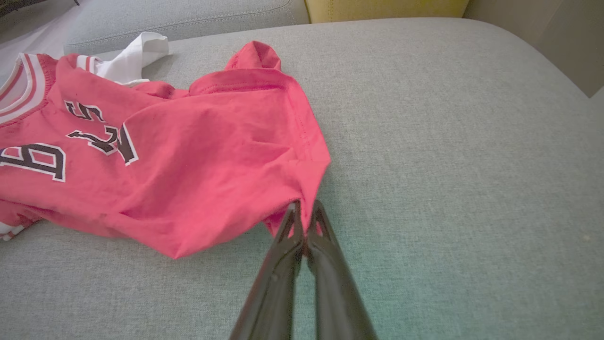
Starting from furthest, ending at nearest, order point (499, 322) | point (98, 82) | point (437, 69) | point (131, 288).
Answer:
point (437, 69), point (98, 82), point (131, 288), point (499, 322)

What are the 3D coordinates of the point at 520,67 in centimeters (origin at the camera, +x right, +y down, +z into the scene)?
(25.4, -14.1, 25.8)

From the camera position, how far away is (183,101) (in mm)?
166

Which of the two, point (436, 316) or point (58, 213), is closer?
point (436, 316)

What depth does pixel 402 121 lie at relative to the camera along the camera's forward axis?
0.692ft

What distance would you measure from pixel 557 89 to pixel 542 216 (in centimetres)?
17.6

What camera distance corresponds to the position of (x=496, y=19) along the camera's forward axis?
1.332 ft

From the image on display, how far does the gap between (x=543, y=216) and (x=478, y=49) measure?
22.8cm

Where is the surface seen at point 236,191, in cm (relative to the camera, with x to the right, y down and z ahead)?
(-4.3, 0.1, 15.2)

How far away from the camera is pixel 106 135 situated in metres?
0.199

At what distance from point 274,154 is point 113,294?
0.482 feet

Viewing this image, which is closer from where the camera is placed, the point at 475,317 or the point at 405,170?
the point at 475,317

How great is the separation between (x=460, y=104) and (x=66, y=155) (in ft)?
1.148

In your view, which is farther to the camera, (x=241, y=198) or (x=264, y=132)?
(x=264, y=132)

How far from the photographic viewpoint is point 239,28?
1.552 ft

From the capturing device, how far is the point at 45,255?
0.169 meters

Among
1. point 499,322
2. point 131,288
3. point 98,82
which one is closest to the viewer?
point 499,322

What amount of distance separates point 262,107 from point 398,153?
0.390 feet

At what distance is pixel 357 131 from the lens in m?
0.207

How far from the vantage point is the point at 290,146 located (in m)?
0.173

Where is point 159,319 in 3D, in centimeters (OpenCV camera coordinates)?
(-9.2, 8.4, 14.8)

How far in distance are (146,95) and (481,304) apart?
11.55 inches

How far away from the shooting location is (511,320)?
0.135 meters
